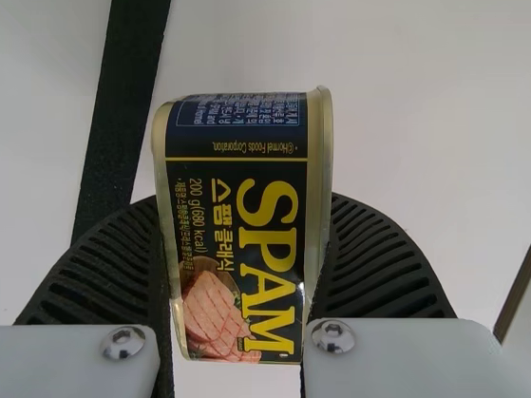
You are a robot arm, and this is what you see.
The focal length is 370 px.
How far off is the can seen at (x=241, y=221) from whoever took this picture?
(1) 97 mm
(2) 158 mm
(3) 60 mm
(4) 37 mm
(1)
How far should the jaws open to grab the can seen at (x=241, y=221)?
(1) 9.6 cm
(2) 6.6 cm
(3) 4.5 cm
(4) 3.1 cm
(3)
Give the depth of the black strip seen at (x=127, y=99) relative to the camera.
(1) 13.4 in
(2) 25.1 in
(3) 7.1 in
(3)
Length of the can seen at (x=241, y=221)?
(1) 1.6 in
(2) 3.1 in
(2)
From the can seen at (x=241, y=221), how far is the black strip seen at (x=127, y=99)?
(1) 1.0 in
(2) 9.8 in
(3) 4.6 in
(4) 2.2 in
(3)
